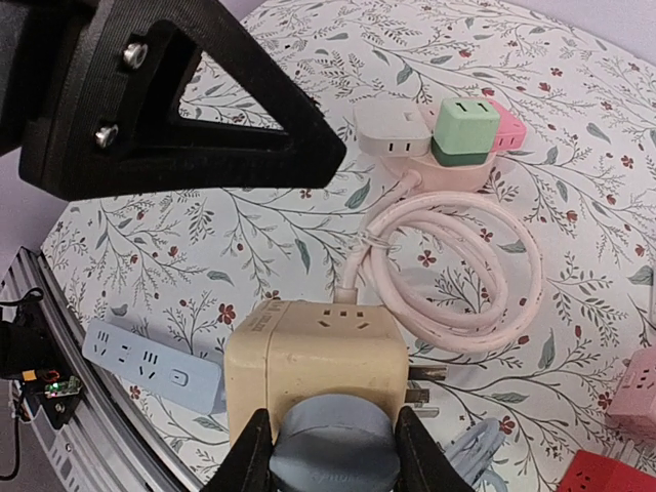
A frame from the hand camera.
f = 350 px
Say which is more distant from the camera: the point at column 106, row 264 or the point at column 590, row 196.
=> the point at column 106, row 264
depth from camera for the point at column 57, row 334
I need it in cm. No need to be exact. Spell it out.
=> thirty-three centimetres
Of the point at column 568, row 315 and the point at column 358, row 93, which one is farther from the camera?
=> the point at column 358, row 93
